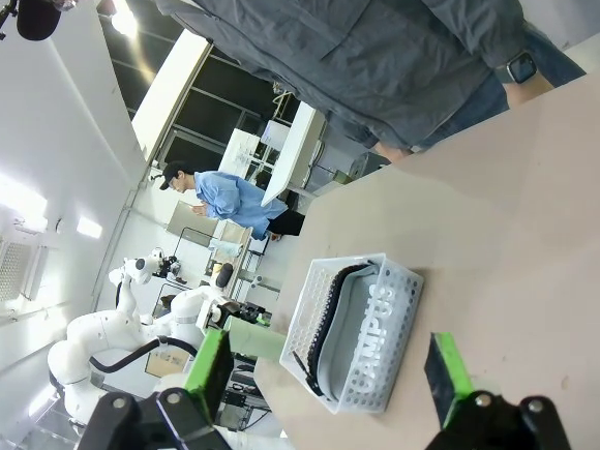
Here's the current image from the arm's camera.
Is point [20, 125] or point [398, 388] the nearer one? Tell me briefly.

From the camera's viewpoint, the closer of point [20, 125] and point [398, 388] is point [398, 388].

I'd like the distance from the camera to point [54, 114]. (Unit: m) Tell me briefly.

Point [54, 114] lies at roughly 2.72 m from the camera.

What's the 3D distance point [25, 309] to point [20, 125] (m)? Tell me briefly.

Point [25, 309] and point [20, 125] sit about 1.97 m from each other.

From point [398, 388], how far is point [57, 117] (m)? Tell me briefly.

From point [398, 388] to point [57, 117] it is 3.50 m.

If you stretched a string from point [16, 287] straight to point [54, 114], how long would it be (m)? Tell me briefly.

From point [16, 287] to point [54, 114] it is 1.63 m.

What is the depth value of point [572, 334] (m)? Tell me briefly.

In this image, the depth of point [572, 334] is roughly 0.26 m.

